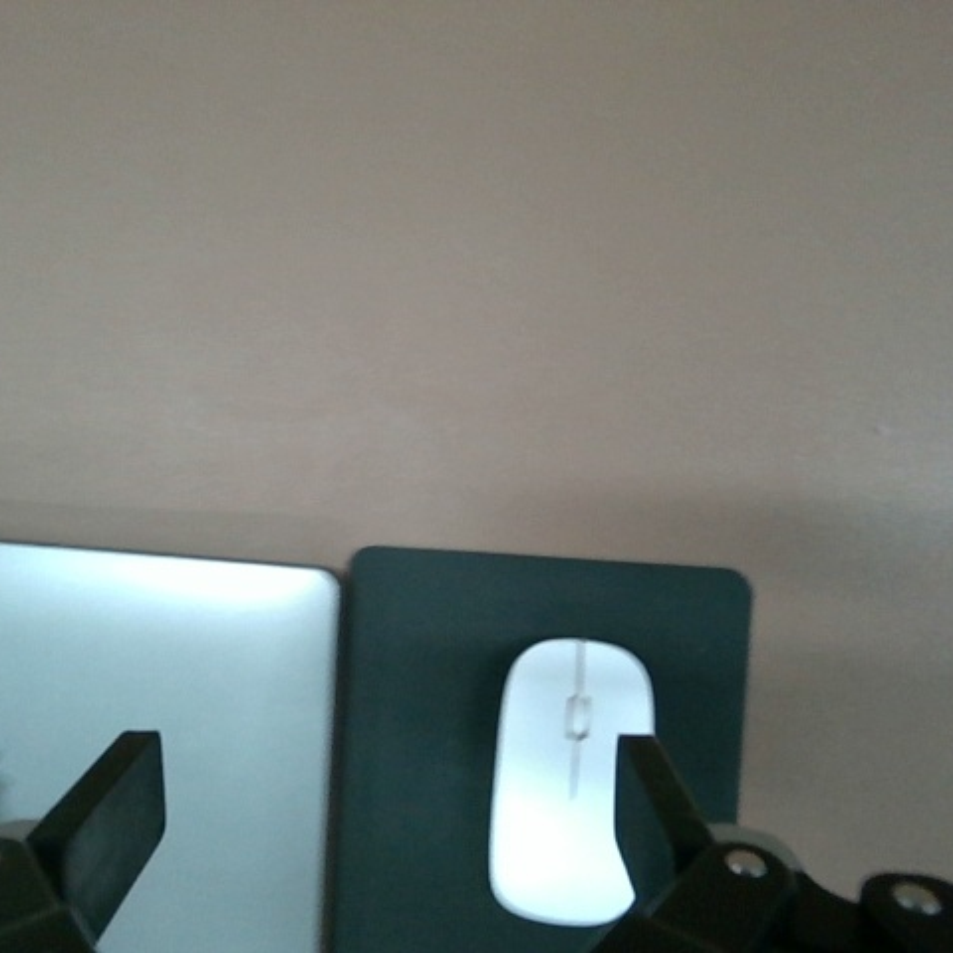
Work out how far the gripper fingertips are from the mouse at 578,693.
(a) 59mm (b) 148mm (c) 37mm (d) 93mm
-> b
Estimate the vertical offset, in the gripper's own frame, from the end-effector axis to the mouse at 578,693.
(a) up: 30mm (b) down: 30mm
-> b
